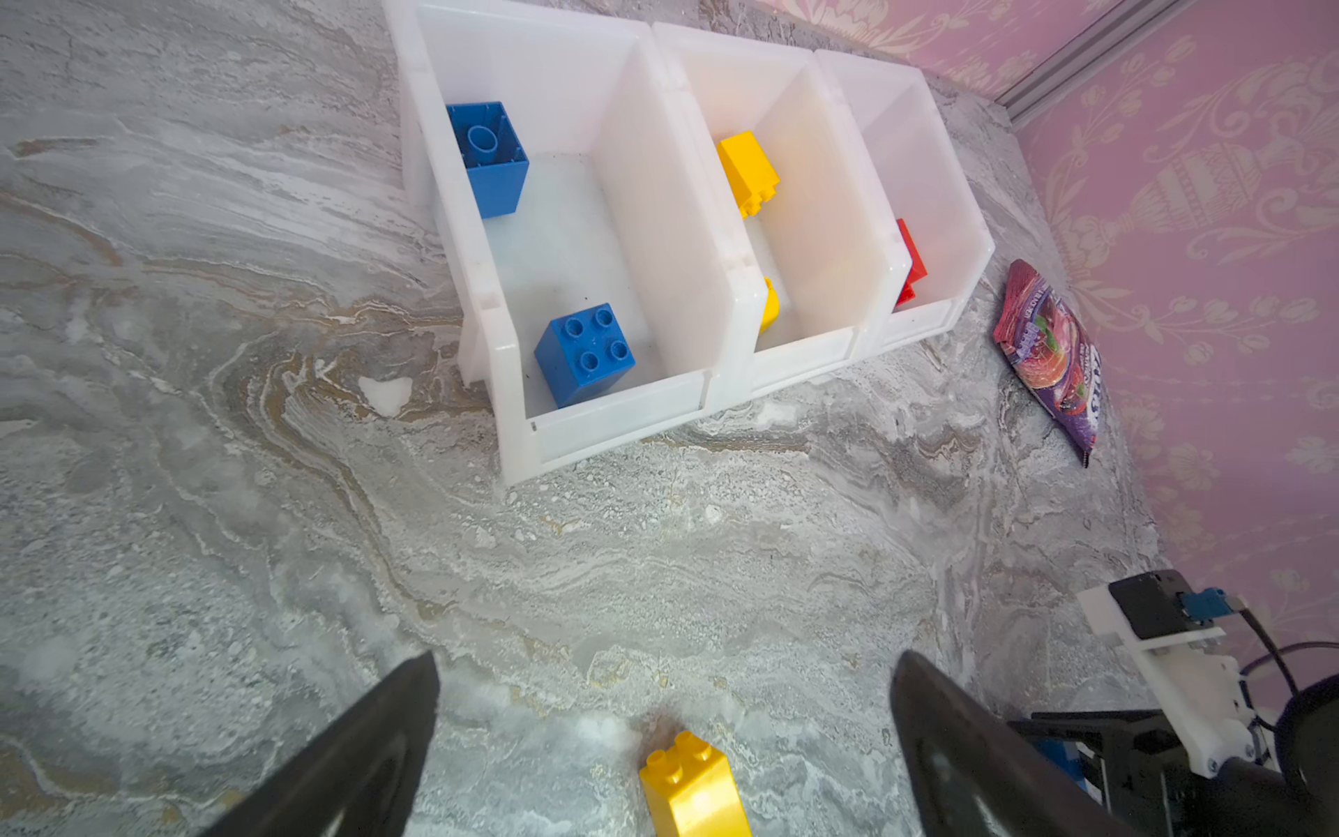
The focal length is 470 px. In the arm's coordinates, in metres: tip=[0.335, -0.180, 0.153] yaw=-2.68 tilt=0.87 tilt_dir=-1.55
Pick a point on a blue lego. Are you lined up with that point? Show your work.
Blue lego: at (583, 353)
Going straight down, the gripper lands at: (519, 618)
Gap right in the picture ≈ 0.011 m
Gap up in the picture ≈ 0.107 m
Picture right, in the arm's axes = (cos(yaw), sin(yaw)) = (cos(-2.68), sin(-2.68)) = (-0.895, -0.445)
Picture up, in the arm's axes = (-sin(yaw), cos(yaw)) = (0.445, -0.895)
Move = gap right × picture right + gap up × picture up = 0.011 × (-0.895, -0.445) + 0.107 × (0.445, -0.895) = (0.038, -0.101) m
New position = tip + move = (0.335, -0.180) + (0.038, -0.101) = (0.373, -0.281) m
Distance to move = √(0.038² + (-0.101)²) = 0.108 m
Lined up (within 0.02 m)? 0.108 ≥ 0.02, so no
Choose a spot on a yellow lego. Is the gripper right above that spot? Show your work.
Yellow lego: at (755, 181)
Going straight down, the gripper lands at: (519, 618)
Gap right in the picture ≈ 0.123 m
Gap up in the picture ≈ 0.245 m
Picture right, in the arm's axes = (cos(yaw), sin(yaw)) = (cos(-2.68), sin(-2.68)) = (-0.895, -0.445)
Picture up, in the arm's axes = (-sin(yaw), cos(yaw)) = (0.445, -0.895)
Move = gap right × picture right + gap up × picture up = 0.123 × (-0.895, -0.445) + 0.245 × (0.445, -0.895) = (-0.001, -0.274) m
New position = tip + move = (0.335, -0.180) + (-0.001, -0.274) = (0.334, -0.454) m
Distance to move = √((-0.001)² + (-0.274)²) = 0.274 m
Lined up (within 0.02 m)? 0.274 ≥ 0.02, so no
